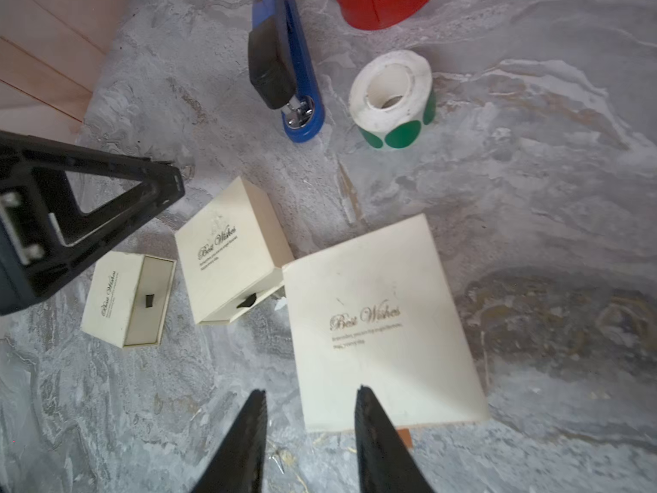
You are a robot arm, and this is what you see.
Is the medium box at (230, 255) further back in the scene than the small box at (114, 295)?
no
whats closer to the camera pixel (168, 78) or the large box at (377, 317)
the large box at (377, 317)
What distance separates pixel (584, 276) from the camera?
15.4cm
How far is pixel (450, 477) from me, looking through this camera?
16.1cm
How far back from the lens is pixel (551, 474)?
14.5cm
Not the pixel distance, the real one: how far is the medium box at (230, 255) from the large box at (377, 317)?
11.8cm
